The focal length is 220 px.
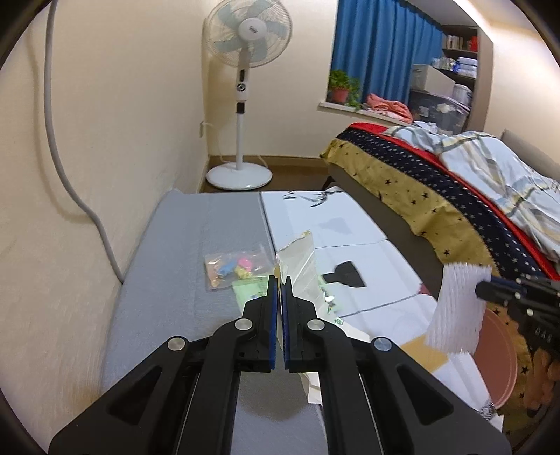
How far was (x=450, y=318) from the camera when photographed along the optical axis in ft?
0.470

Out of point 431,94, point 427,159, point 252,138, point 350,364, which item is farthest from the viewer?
point 431,94

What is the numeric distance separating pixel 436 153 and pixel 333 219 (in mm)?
467

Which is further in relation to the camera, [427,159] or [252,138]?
[252,138]

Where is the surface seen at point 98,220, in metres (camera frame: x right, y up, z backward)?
(-0.225, 0.010, -0.196)

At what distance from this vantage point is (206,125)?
48.16 inches

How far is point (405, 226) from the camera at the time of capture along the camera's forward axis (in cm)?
62.4

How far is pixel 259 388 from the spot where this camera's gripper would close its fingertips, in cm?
13.9

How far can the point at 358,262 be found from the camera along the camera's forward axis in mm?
344

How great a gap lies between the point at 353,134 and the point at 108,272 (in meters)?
1.059

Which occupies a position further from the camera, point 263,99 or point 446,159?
point 263,99

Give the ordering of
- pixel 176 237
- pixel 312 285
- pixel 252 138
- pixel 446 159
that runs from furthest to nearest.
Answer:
pixel 252 138
pixel 446 159
pixel 176 237
pixel 312 285

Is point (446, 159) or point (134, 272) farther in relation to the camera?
point (446, 159)

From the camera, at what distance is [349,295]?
0.287 m

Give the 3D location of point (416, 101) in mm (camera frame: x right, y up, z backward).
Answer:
(1570, 1466, -1803)

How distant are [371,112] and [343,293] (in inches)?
62.86

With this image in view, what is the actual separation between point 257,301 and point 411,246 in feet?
2.162

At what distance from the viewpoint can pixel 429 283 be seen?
518mm

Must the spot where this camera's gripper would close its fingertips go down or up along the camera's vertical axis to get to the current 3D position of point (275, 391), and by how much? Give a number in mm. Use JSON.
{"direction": "down", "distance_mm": 133}

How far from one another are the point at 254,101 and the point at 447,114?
194.1 centimetres

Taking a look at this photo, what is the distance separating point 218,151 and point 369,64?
1.833 meters

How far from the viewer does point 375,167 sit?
76.6 centimetres

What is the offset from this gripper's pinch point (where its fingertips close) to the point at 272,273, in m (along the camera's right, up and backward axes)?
(-0.011, -0.031, -0.177)

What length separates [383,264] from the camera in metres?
0.343

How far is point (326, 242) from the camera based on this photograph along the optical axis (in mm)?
380

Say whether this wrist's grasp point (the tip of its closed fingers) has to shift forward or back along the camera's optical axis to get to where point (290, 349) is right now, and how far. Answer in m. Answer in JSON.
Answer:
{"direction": "back", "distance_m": 0.061}

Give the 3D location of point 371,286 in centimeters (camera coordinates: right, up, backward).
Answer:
(14.0, -8.9, -30.4)
